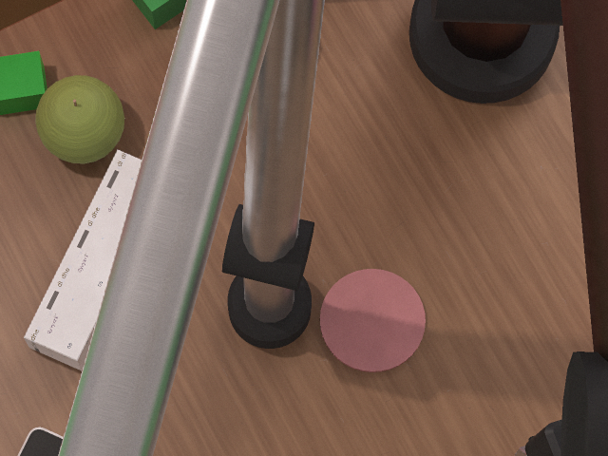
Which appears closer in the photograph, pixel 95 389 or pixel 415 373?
pixel 95 389

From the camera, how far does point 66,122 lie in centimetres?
151.3

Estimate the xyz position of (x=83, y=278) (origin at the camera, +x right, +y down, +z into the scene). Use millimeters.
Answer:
(-183, 42, 1503)

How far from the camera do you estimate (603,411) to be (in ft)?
3.133

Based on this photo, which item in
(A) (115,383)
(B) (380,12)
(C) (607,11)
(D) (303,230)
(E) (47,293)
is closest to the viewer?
(A) (115,383)

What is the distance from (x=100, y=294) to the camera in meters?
1.499

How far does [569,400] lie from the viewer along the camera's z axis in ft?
3.349

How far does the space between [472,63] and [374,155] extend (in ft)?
0.380

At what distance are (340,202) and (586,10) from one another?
0.612 meters

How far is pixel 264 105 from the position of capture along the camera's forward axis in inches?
44.63

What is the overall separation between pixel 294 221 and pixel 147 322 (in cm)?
49.6

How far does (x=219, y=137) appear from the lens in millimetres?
812

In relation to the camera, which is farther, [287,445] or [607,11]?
[287,445]

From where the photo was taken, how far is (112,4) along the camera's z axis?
1617mm

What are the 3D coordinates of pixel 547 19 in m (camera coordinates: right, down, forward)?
(0.194, -0.166, 1.449)

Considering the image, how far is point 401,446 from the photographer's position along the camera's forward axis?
1.505 metres

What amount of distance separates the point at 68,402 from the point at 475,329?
347 millimetres
